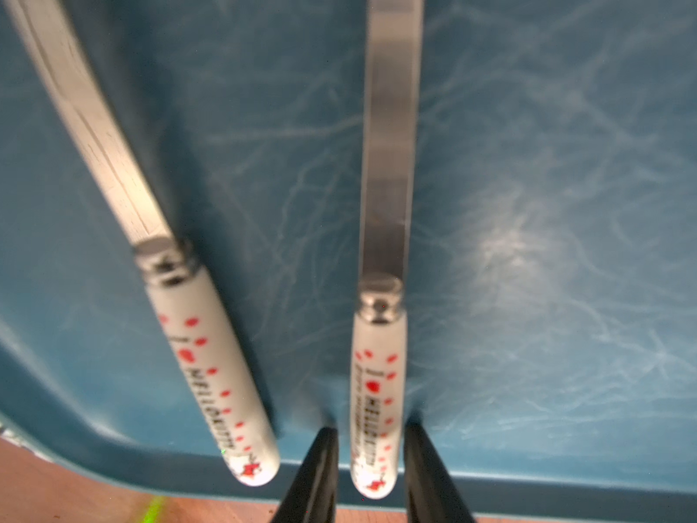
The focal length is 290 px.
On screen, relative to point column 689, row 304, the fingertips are lower.
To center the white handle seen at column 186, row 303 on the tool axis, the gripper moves 1 in left and 2 in up.
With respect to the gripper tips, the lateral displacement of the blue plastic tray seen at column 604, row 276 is 2 in right.
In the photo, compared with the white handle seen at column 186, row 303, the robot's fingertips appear lower.
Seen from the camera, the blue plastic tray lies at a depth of 2 in.
